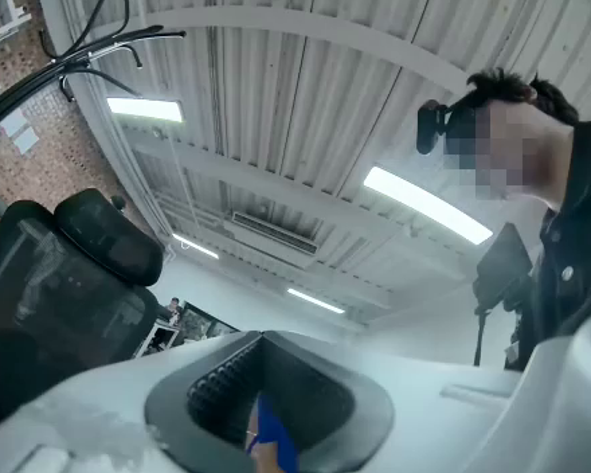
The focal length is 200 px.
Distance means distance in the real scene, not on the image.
(1) Measure how far point (109,124) and point (239,57) are from each other. No need to be exact.
Solution: 7 ft.
(2) Does point (308,269) lie beyond 7 ft of the camera?
Solution: Yes.
(3) Point (133,198) or point (109,124), farther from camera?
Solution: Point (133,198).
(4) Quick one: point (280,237) or point (329,307), which is farther out from the camera?
Solution: Point (329,307).
(5) am i right that point (188,79) is further from camera than point (239,57)
Solution: Yes.
(6) How much is the distance from point (133,198) to point (329,307)? No need to be exact.
Solution: 14 ft.
